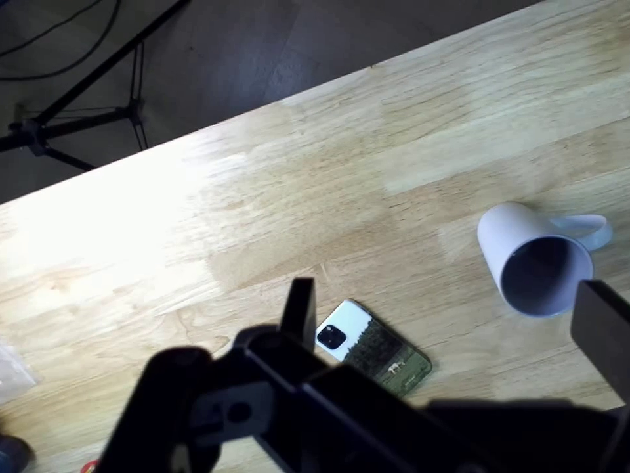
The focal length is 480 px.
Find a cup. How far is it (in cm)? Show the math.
Location: (504, 234)
Endpoints: (482, 253), (593, 270)
Apparent span = sqrt((593 - 482)^2 + (270 - 253)^2) = 112 px
Actual span: about 10.5 cm
Depth = focal length * actual span / apparent span = 480 * 10.5 / 112 = 45.0 cm
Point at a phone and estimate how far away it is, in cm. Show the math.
Location: (387, 355)
Endpoints: (327, 316), (420, 382)
Apparent span = sqrt((420 - 327)^2 + (382 - 316)^2) = 114 px
Actual span: about 15.0 cm
Depth = focal length * actual span / apparent span = 480 * 15.0 / 114 = 63.2 cm
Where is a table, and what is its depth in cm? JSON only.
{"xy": [340, 217], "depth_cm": 55.2}
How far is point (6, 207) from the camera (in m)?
0.56
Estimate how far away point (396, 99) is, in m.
0.51
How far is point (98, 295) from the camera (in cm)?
59.4
